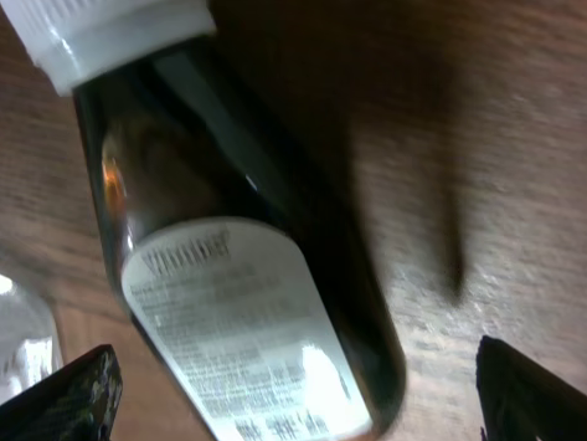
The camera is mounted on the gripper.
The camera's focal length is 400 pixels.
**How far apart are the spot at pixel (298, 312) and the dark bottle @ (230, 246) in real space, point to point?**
0.7 inches

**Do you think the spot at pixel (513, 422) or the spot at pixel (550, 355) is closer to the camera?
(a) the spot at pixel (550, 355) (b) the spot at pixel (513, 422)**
b

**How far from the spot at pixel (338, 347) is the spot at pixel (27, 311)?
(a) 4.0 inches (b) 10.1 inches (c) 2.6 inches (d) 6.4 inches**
a

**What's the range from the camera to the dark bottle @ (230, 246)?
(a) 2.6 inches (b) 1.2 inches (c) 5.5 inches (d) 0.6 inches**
a

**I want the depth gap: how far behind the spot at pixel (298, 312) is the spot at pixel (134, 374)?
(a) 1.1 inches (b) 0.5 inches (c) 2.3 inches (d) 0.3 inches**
c

